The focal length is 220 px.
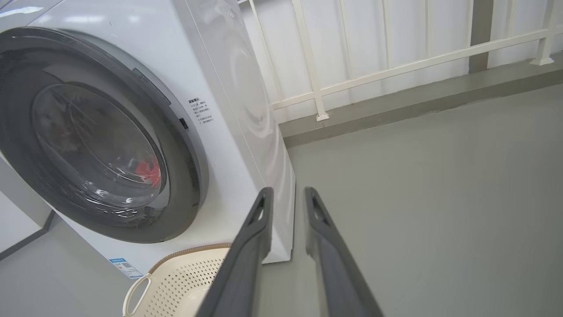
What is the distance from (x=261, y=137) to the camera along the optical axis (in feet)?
1.722

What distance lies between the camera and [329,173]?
81.7 centimetres

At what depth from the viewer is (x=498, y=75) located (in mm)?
873

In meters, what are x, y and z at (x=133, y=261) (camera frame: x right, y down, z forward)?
(-0.430, 0.304, 0.623)

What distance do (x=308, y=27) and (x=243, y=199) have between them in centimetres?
87.5

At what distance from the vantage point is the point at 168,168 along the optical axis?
1.244ft

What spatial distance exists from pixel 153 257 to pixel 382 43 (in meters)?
1.192

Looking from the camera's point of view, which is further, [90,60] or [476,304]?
[476,304]

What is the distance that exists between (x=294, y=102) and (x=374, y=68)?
40.7 cm

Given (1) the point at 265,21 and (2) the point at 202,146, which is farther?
(1) the point at 265,21

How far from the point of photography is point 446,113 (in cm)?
87.1

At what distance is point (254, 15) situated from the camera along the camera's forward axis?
37.53 inches

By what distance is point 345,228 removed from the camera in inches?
23.29

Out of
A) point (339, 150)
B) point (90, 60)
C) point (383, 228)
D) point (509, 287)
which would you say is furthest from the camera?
point (339, 150)

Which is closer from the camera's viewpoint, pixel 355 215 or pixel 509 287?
pixel 509 287

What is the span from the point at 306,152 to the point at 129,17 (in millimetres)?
812

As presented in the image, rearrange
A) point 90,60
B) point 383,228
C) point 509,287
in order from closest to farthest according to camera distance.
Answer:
1. point 90,60
2. point 509,287
3. point 383,228

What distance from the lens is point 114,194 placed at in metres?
0.516

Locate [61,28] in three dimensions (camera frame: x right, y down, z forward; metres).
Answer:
(-0.340, -0.203, 0.318)

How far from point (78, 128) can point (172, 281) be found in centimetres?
44.3

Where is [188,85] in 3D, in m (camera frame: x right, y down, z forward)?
(-0.146, -0.115, 0.343)

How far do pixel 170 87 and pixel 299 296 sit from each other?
0.501m

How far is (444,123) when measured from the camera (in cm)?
82.2
